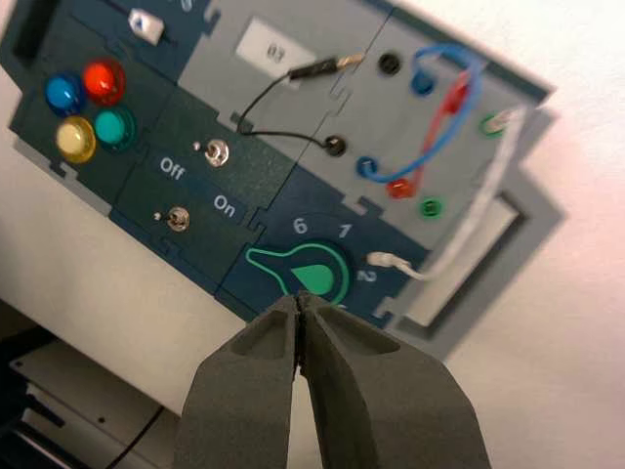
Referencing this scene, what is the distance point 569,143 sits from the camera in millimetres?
316

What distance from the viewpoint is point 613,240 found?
319 millimetres

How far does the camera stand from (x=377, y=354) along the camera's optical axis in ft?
0.301

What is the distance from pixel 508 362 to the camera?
342mm

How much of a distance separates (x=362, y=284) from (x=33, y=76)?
28.5cm

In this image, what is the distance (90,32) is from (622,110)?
37.9 centimetres

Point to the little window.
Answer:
(276, 47)

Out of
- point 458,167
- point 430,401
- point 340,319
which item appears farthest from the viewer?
point 458,167

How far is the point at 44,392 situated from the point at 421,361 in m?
0.612

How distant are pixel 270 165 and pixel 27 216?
0.304 m

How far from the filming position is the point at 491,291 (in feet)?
0.846

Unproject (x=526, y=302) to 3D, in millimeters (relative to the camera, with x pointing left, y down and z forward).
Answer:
(-163, 52, 334)

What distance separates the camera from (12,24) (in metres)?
0.290

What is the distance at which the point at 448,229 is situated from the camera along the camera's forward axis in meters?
0.257

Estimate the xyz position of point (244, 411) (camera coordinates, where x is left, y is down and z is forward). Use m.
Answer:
(0.012, 0.030, 0.070)

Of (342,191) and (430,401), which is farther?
(342,191)

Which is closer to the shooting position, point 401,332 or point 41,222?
point 401,332

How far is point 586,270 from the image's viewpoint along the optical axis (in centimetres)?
32.4
